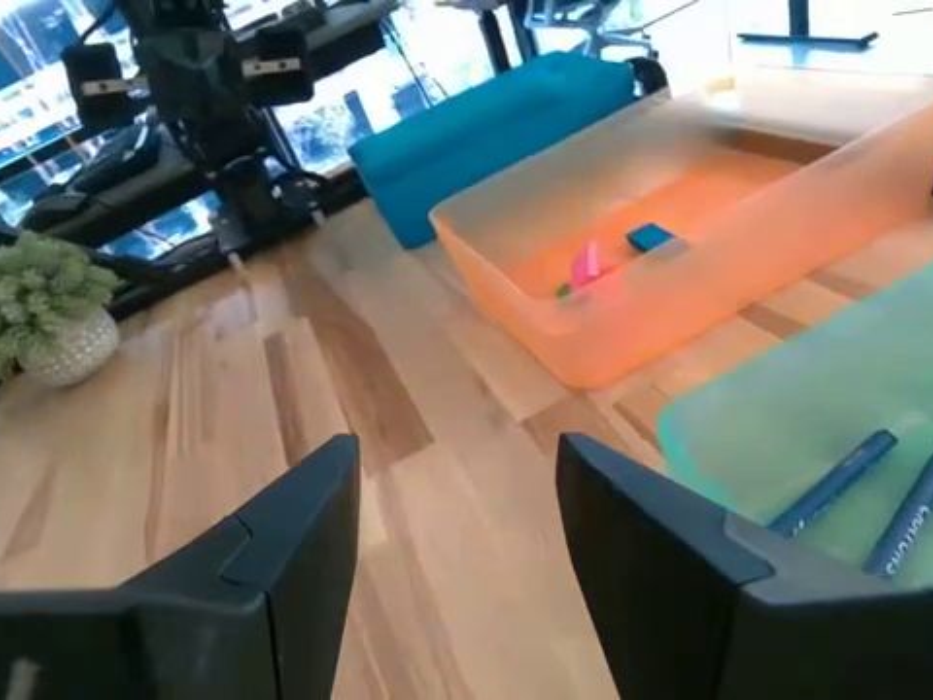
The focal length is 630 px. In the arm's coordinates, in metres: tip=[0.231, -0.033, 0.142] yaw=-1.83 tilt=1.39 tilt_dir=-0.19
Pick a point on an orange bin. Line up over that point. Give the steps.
Orange bin: at (836, 183)
Where the gripper would land: below the image
Gap right in the image: about 0.187 m
Gap up in the image: about 0.234 m
Image right, in the arm's axes = (cos(yaw), sin(yaw)) = (cos(-1.83), sin(-1.83)) = (-0.256, -0.967)
Image up, in the arm's axes = (-sin(yaw), cos(yaw)) = (0.967, -0.256)
Move = gap right * image right + gap up * image up = 0.187 * (-0.256, -0.967) + 0.234 * (0.967, -0.256) = (0.178, -0.241) m
New position = tip + move = (0.231, -0.033) + (0.178, -0.241) = (0.409, -0.274) m
Distance to move = sqrt(0.178^2 + (-0.241)^2) = 0.300 m
Lined up to begin with (within 0.02 m)? 0.300 >= 0.02, so no
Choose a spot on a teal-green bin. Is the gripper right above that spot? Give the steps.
Teal-green bin: at (902, 368)
Where the gripper would land: below the image
Gap right in the image: about 0.151 m
Gap up in the image: about 0.126 m
Image right, in the arm's axes = (cos(yaw), sin(yaw)) = (cos(-1.83), sin(-1.83)) = (-0.256, -0.967)
Image up, in the arm's axes = (-sin(yaw), cos(yaw)) = (0.967, -0.256)
Move = gap right * image right + gap up * image up = 0.151 * (-0.256, -0.967) + 0.126 * (0.967, -0.256) = (0.083, -0.178) m
New position = tip + move = (0.231, -0.033) + (0.083, -0.178) = (0.314, -0.211) m
Distance to move = sqrt(0.083^2 + (-0.178)^2) = 0.196 m
Lined up (within 0.02 m)? 0.196 >= 0.02, so no
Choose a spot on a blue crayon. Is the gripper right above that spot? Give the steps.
Blue crayon: at (854, 465)
Where the gripper would land: below the image
Gap right in the image: about 0.118 m
Gap up in the image: about 0.102 m
Image right, in the arm's axes = (cos(yaw), sin(yaw)) = (cos(-1.83), sin(-1.83)) = (-0.256, -0.967)
Image up, in the arm's axes = (-sin(yaw), cos(yaw)) = (0.967, -0.256)
Move = gap right * image right + gap up * image up = 0.118 * (-0.256, -0.967) + 0.102 * (0.967, -0.256) = (0.068, -0.140) m
New position = tip + move = (0.231, -0.033) + (0.068, -0.140) = (0.299, -0.173) m
Distance to move = sqrt(0.068^2 + (-0.140)^2) = 0.156 m
Lined up (within 0.02 m)? 0.156 >= 0.02, so no
